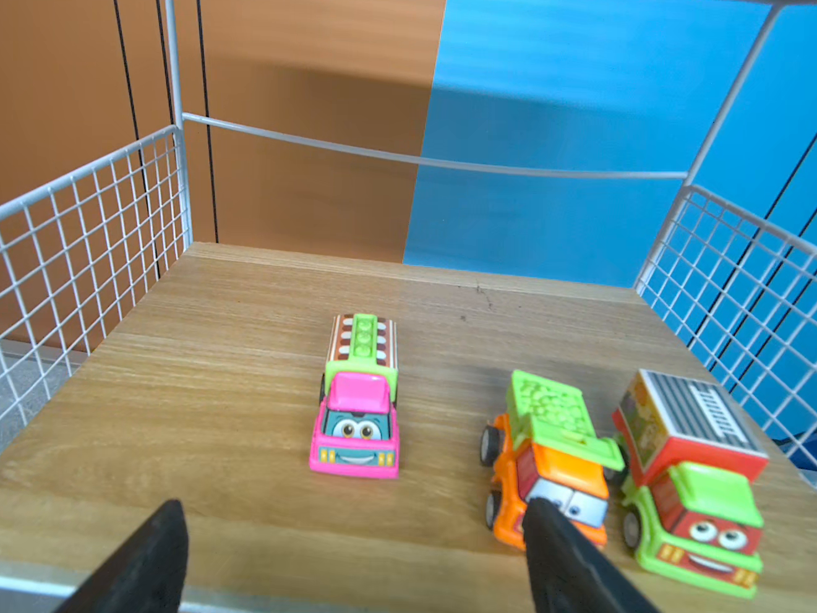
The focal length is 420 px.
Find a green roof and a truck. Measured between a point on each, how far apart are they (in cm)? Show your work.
Green roof: pixel (713, 490), depth ≈ 11.5 cm
Truck: pixel (544, 451), depth ≈ 11.9 cm
Offset across the image ≈ 4.5 cm
Depth offset = 11.9 − 11.5 = 0.4 cm
Total distance = √(offset across the image² + depth offset²) = √(4.5² + 0.4²) = 4.5 cm
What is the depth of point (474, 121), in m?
0.371
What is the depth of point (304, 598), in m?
0.113
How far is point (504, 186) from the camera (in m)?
0.398
